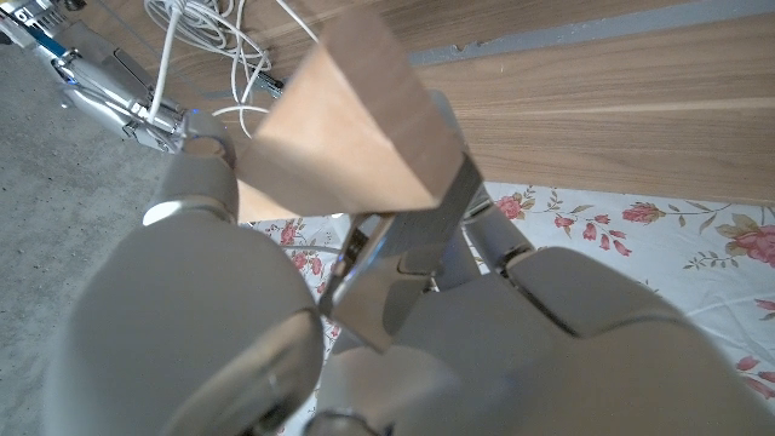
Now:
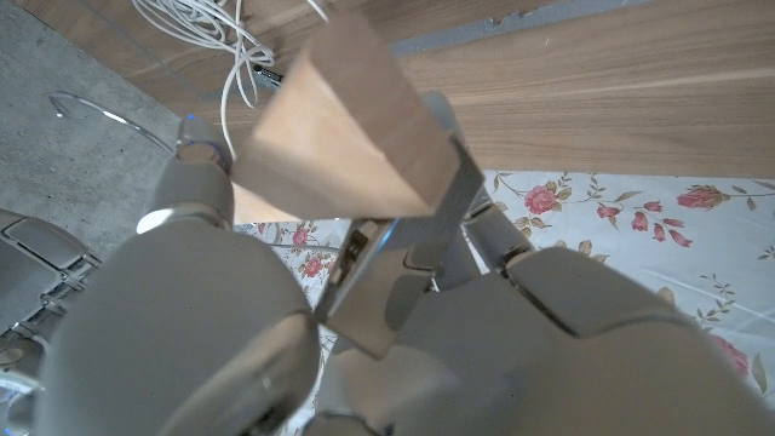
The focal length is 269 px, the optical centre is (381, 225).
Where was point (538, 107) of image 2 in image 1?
[501, 124]
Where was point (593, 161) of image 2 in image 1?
[553, 176]
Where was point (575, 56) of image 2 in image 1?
[526, 82]
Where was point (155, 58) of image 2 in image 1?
[162, 57]
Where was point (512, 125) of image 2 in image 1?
[481, 139]
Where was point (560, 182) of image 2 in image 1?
[525, 193]
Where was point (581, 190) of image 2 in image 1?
[543, 202]
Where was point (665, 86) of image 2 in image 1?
[601, 113]
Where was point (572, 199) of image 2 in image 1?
[534, 209]
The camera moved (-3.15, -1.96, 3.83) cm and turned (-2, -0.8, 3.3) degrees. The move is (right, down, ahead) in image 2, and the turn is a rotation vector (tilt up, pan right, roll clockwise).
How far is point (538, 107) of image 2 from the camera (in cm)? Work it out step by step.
Same point in image 1: (501, 124)
Lens distortion: small, but non-square pixels can throw off triangulation
Depth ≈ 35.5 cm
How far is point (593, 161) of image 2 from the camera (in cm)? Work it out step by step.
Same point in image 1: (553, 176)
Lens distortion: small
Without the rotation = (553, 176) rotated by (2, 0.8, -3.3) degrees = (556, 156)
Parallax in x = 556 − 593 = -37 px
Pixels from centre = 556 − 381 = 175 px
Depth = (focal length × move right − pixels from centre × move ahead) / parallax = (269 × (-3.15) − 175 × 3.83) / (-37) = (-847.35 − 670.25) / (-37) = -1517.6 / (-37) = 41.0 cm
